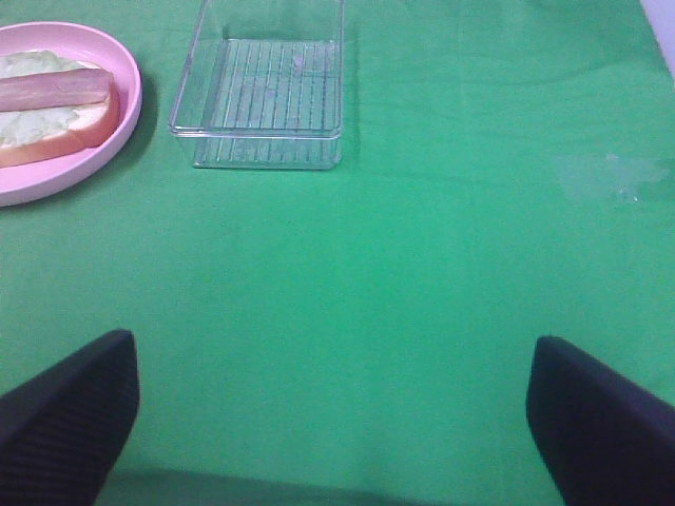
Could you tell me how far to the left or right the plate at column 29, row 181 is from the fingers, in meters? left by 0.235 m
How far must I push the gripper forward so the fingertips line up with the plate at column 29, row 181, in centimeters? 30.7 cm
